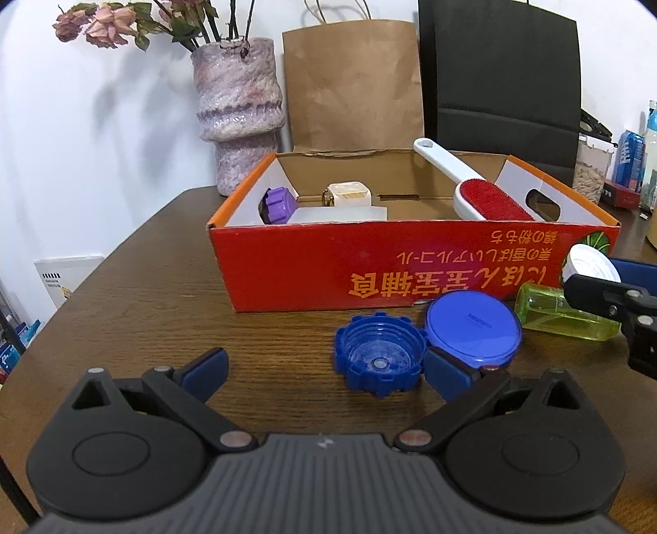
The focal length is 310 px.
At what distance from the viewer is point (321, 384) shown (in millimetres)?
170

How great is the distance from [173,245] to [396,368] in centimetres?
29.3

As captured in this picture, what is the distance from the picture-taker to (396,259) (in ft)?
0.63

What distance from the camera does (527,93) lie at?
0.32 meters

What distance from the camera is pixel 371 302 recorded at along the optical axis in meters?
0.21

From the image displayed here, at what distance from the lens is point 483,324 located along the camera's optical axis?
6.89 inches

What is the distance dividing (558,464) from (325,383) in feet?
0.46

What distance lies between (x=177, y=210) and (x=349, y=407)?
0.41 meters

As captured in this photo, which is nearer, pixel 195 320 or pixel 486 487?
pixel 486 487

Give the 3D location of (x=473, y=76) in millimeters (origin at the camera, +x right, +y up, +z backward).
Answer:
(201, 272, -321)

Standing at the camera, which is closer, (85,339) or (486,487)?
(486,487)

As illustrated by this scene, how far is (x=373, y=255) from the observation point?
189mm

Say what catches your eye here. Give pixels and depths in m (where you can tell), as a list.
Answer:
- cream square bottle (349, 193): 0.330 m
- purple-capped white bottle (279, 206): 0.273 m
- purple vase (238, 111): 0.364 m
- green clear bottle (563, 314)
- blue ridged cap (380, 355): 0.164 m
- red lint brush (489, 197): 0.259 m

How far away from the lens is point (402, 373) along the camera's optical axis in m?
0.15

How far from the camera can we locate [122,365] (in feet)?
0.59

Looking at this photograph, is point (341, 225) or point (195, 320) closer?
point (341, 225)

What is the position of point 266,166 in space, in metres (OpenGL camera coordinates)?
(-0.068, 0.120, -0.324)

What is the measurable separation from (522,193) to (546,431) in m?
0.36
